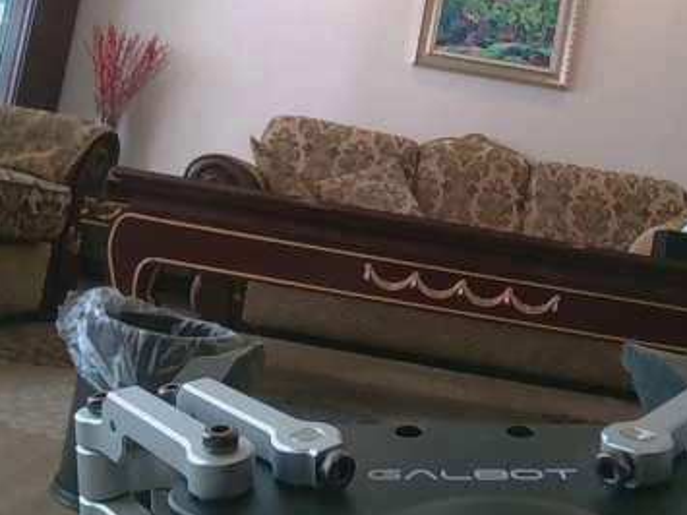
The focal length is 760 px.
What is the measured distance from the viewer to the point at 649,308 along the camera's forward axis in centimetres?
170.7

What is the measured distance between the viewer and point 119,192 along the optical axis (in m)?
2.805

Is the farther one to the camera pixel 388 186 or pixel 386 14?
pixel 386 14

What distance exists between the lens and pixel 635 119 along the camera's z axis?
3714mm

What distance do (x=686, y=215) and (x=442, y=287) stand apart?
1.982 m

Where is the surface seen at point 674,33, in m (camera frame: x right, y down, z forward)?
(1.705, -1.150, 3.686)

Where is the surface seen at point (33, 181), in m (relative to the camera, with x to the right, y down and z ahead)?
(-0.856, -0.217, 2.170)

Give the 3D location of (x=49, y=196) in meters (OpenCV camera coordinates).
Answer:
(-0.835, -0.179, 2.231)

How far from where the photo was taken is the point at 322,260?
70.37 inches

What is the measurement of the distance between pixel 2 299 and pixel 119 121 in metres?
1.747

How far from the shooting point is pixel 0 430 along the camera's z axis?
142.9 cm

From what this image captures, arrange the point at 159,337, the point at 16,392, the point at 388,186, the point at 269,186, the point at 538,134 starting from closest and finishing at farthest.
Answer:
the point at 159,337, the point at 16,392, the point at 269,186, the point at 388,186, the point at 538,134

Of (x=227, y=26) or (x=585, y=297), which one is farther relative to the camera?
(x=227, y=26)

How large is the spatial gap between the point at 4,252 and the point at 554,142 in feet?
8.585

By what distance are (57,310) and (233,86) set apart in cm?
177.0

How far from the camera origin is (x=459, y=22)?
12.465 feet

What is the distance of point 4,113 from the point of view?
252.0cm

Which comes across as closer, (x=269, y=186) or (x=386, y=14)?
(x=269, y=186)

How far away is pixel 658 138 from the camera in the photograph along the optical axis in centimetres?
370.1

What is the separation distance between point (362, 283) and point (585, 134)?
94.50 inches

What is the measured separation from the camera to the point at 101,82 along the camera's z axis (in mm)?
3817

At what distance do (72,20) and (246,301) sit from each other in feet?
6.599

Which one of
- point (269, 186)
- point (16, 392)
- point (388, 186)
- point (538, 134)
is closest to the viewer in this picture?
point (16, 392)
